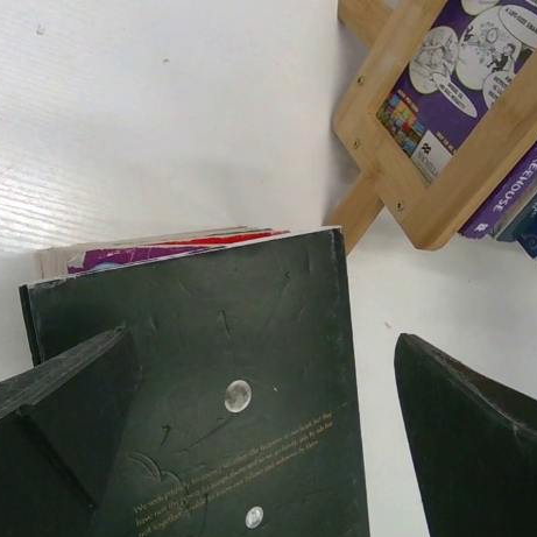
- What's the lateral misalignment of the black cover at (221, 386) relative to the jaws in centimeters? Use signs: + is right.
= -2.0
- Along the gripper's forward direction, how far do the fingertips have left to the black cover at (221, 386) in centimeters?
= 1.9
